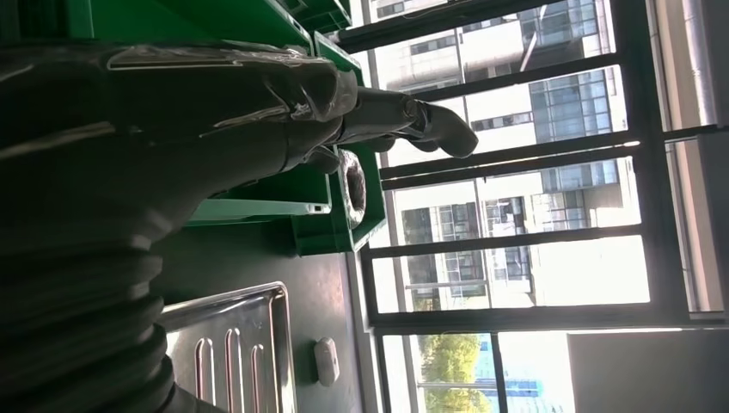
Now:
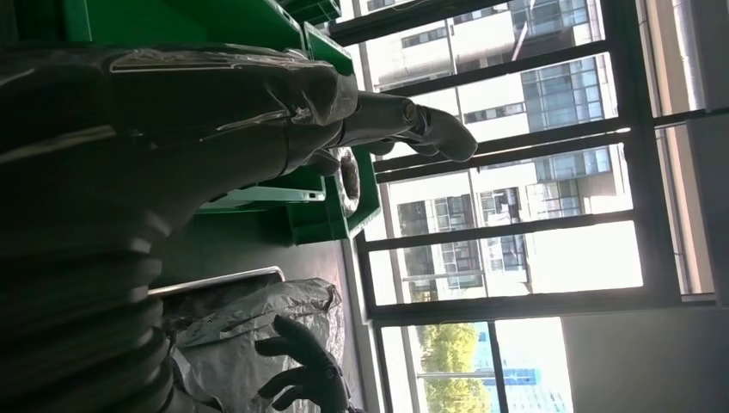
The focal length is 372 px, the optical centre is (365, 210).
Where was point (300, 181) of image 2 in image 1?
[306, 194]
